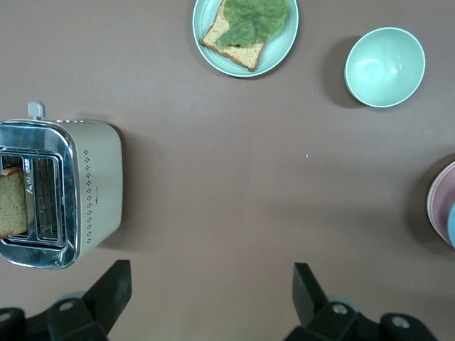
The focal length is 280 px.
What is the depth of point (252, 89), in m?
0.555
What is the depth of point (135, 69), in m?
0.566
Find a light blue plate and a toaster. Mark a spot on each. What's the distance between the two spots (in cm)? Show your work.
Light blue plate: pixel (277, 47), depth ≈ 52.7 cm
Toaster: pixel (70, 159), depth ≈ 43.0 cm
Offset across the image ≈ 40.7 cm
Depth offset = 52.7 - 43.0 = 9.7 cm
Total distance = sqrt(offset across the image^2 + depth offset^2) = sqrt(40.7^2 + 9.7^2) = 41.8 cm
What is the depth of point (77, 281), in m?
0.665
